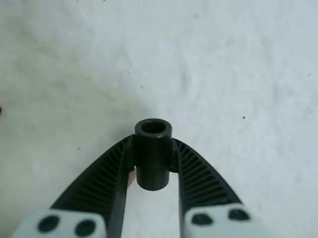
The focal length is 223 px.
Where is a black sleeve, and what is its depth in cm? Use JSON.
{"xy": [152, 158], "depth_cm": 11.7}
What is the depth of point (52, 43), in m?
0.132
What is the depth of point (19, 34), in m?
0.130
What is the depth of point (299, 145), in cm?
15.2
